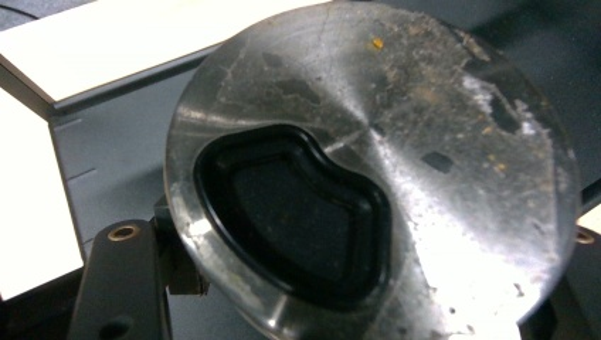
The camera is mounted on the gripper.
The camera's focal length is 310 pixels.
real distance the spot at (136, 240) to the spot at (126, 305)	2.1 centimeters.
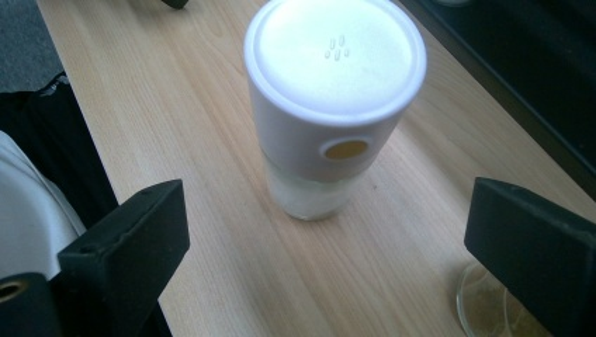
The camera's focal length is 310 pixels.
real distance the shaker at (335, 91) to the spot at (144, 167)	19.4 centimeters.
